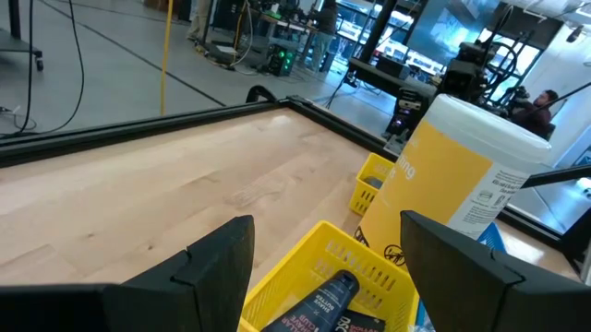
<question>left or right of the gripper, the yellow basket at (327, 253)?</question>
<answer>right</answer>
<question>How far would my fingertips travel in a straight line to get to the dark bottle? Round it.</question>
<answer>18 cm</answer>
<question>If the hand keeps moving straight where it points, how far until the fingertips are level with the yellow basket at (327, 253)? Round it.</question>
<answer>17 cm</answer>
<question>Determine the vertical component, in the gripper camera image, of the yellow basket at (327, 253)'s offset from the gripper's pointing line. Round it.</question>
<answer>13 cm down</answer>
